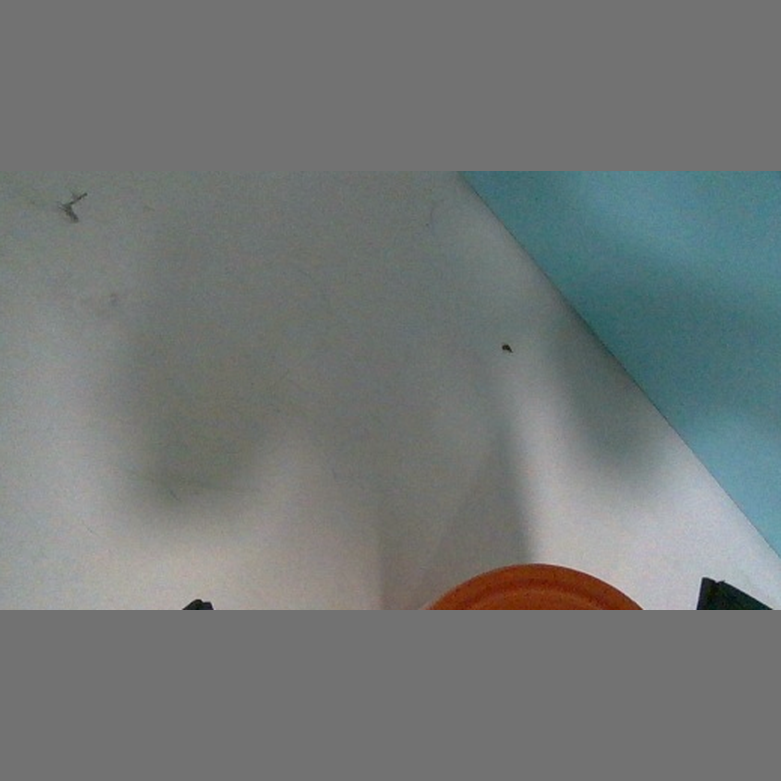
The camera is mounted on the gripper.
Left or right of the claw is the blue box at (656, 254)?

right

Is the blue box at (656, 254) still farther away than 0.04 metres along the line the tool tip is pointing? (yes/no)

yes

